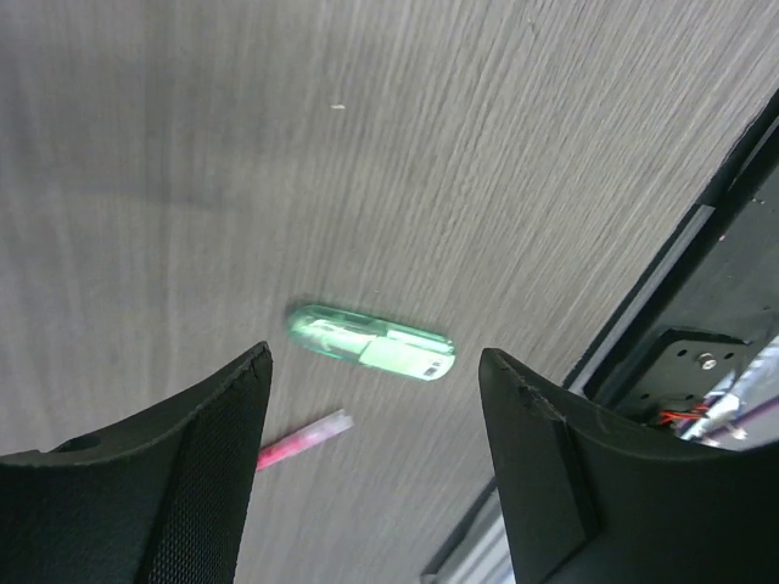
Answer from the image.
Question: Is the arm lined up on the green marker seen at (369, 341), give or take 29mm? (yes/no)
Answer: No

Question: if the hand moves 60mm straight ahead, does it still fall short of the green marker seen at (369, 341)
(yes/no)
Answer: No

